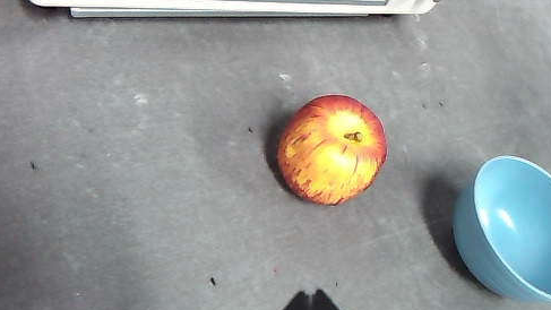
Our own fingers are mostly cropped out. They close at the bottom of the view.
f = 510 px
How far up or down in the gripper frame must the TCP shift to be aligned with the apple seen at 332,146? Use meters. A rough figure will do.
Down 0.03 metres.
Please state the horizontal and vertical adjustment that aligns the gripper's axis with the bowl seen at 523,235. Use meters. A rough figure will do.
Right 0.19 metres, down 0.14 metres.
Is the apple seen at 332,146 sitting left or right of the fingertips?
Right.
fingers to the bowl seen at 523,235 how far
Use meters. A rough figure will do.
Approximately 0.39 metres.
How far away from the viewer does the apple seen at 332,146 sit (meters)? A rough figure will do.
Approximately 0.34 metres.
